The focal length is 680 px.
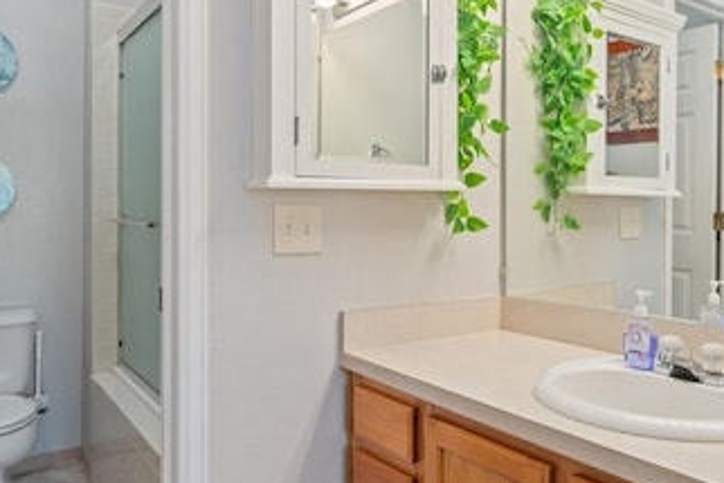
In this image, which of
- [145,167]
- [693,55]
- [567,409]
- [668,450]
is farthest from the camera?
[145,167]

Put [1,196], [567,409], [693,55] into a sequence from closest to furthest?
[567,409] → [693,55] → [1,196]

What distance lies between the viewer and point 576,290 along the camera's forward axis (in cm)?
182

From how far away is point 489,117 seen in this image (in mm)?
1943

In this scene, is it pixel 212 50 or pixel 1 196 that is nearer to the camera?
pixel 212 50

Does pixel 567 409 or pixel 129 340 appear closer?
pixel 567 409

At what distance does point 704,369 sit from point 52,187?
2.92m

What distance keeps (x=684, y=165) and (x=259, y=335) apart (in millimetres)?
1094

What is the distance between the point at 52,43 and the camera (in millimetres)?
3294

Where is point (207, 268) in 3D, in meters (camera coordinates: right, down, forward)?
(-0.33, 0.06, 1.62)

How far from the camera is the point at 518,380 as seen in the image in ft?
4.72

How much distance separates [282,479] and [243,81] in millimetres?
959

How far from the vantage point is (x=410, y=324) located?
1.86 meters

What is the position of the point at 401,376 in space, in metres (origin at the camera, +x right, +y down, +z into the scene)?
(0.10, 0.30, 1.54)

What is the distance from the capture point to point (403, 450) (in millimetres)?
1550

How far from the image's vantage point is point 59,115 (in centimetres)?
331

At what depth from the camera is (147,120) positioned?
2677mm

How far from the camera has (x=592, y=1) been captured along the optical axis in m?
1.75

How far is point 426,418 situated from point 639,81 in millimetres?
984

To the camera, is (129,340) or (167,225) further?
(129,340)

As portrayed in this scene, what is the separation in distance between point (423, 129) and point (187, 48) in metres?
0.57

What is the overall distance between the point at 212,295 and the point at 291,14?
65 cm

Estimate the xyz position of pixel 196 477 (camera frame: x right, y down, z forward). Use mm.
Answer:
(-356, 528, 1633)
